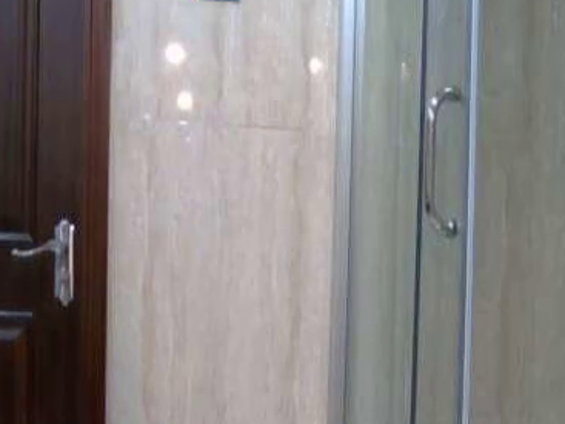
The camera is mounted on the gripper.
**depth from camera for point column 314, row 153
Answer in a sentence.**
Along the camera's viewing axis, point column 314, row 153 is 1.187 m out.

**Estimate how far from the lens point column 45, row 53 is. Answer in a sentence.**
The distance between the lens and point column 45, row 53 is 1.179 m.

**Give the depth of point column 133, row 31 relative to the camera. Answer in a sentence.**
Seen from the camera, point column 133, row 31 lies at a depth of 1.129 m.

